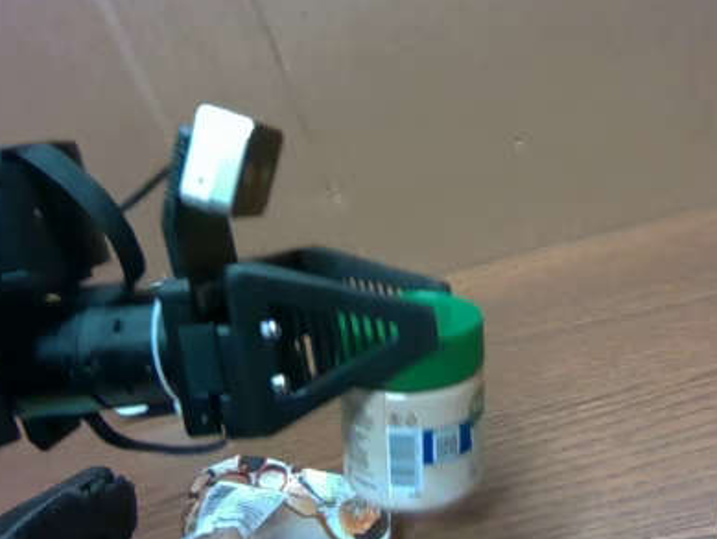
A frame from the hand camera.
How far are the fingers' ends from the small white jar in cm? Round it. Looks like 15 centimetres.
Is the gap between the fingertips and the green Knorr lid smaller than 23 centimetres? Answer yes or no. Yes
